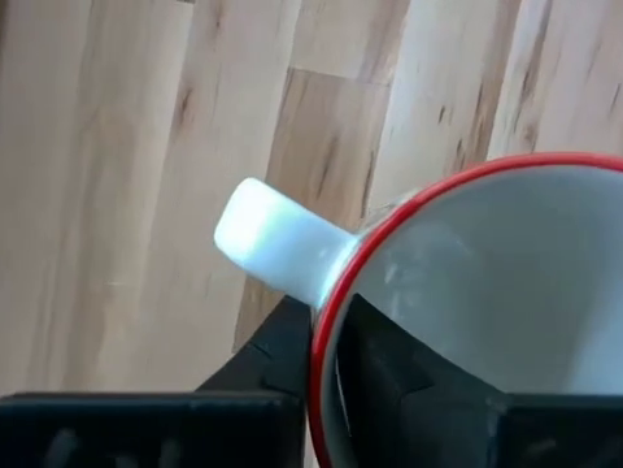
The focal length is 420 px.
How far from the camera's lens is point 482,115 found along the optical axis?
17.6 centimetres

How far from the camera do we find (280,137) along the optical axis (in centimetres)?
17.6

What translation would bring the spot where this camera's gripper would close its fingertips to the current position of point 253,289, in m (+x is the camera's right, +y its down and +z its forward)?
(-0.029, 0.003, 0.068)

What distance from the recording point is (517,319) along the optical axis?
12.9cm

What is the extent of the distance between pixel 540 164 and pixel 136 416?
0.08 meters

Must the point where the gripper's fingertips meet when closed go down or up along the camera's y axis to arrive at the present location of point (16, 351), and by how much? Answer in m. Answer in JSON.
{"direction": "down", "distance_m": 0.032}

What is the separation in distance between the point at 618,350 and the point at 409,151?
0.10m

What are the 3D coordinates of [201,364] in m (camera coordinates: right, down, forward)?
(-0.047, 0.056, 0.178)

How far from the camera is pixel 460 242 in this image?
12.6 cm

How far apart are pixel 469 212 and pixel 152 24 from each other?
0.15 metres

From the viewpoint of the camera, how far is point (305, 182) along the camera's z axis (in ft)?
0.58

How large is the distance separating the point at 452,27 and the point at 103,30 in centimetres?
14.6

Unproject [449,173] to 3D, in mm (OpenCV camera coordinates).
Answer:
(57, -25, 177)

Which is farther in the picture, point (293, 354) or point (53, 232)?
point (53, 232)

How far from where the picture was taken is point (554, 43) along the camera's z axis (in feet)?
0.58

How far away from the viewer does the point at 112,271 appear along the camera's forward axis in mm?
177

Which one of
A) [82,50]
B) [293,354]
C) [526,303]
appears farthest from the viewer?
[82,50]

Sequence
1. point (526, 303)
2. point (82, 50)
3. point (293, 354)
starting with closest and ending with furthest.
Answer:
point (293, 354), point (526, 303), point (82, 50)

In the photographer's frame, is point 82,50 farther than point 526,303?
Yes

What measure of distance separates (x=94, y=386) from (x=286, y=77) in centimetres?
15.7

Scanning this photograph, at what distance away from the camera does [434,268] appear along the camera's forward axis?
0.13 meters

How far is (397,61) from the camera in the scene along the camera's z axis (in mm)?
175

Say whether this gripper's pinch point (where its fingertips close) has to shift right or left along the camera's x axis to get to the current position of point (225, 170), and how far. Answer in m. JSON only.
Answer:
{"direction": "left", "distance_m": 0.041}

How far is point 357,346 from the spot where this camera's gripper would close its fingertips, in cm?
3.2

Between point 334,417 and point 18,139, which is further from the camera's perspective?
point 18,139

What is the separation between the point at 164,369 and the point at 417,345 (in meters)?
0.14

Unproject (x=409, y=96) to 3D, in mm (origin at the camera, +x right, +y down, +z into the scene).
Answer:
(40, -56, 176)
